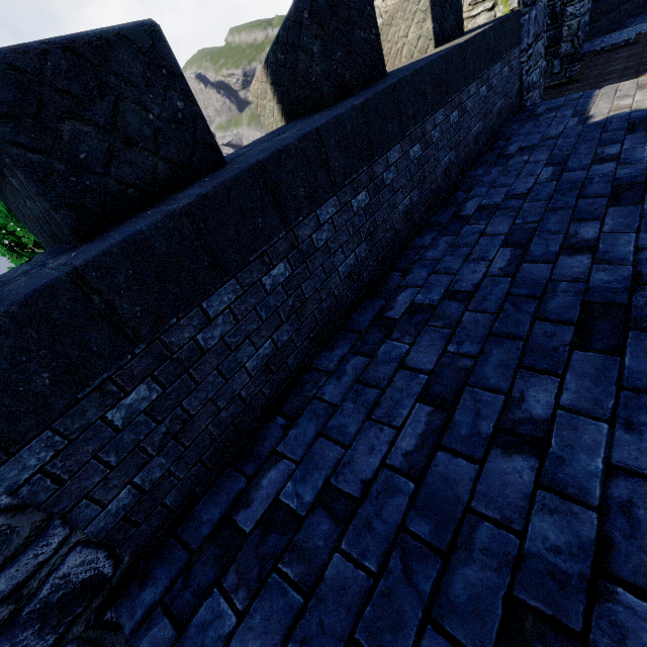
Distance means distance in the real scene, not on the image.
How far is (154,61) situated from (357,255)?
2.21 meters

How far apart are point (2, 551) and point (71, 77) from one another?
2.61 m

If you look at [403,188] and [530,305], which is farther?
[403,188]

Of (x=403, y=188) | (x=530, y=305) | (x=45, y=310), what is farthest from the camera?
(x=403, y=188)

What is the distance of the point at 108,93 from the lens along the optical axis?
6.91ft

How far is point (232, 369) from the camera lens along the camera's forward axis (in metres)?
2.41

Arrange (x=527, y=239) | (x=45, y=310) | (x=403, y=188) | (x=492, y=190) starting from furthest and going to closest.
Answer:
(x=492, y=190) > (x=403, y=188) > (x=527, y=239) > (x=45, y=310)

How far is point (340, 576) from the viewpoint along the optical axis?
169 cm

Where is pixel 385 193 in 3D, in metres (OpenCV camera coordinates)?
(0.69, -1.44, 3.60)

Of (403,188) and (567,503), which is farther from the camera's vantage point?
(403,188)

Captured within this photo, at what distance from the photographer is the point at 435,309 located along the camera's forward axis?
3.05 m

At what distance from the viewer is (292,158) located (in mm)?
2531

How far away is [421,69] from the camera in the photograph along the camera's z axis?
376 cm

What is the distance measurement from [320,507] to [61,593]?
1.46 m

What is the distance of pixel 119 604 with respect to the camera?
1.96m

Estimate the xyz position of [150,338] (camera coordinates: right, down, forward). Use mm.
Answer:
(-1035, 87, 1931)

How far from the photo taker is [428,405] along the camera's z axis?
7.51 feet

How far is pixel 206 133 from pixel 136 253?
4.64ft

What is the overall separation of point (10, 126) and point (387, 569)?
3.13 meters

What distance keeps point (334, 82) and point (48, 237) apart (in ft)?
10.6

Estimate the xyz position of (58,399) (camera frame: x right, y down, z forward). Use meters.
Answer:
(-1.34, 0.39, 1.63)

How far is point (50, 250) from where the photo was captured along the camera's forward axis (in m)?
2.41

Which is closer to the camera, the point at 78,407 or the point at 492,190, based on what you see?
the point at 78,407
